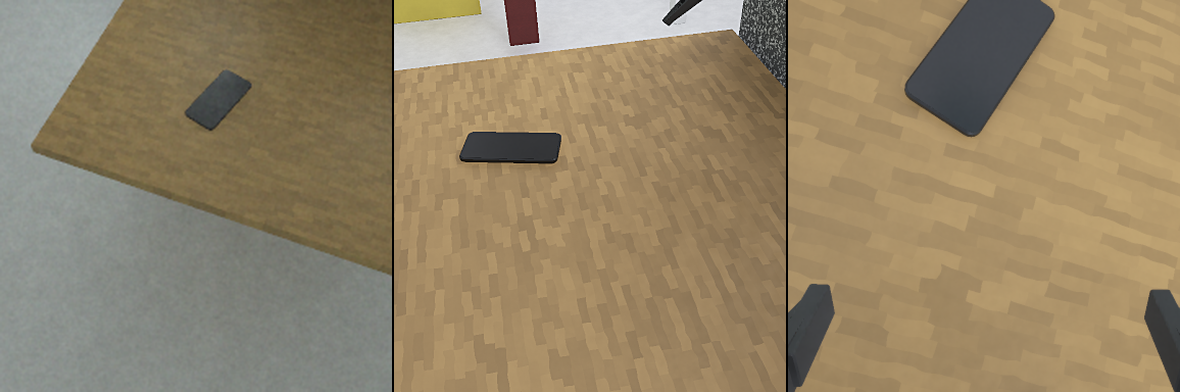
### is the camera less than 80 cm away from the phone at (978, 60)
yes

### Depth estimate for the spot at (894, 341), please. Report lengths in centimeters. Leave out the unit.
33.8

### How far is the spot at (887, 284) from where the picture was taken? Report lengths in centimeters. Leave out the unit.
34.6

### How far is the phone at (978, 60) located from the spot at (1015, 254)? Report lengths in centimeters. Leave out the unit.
16.9

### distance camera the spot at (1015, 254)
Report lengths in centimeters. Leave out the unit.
37.1

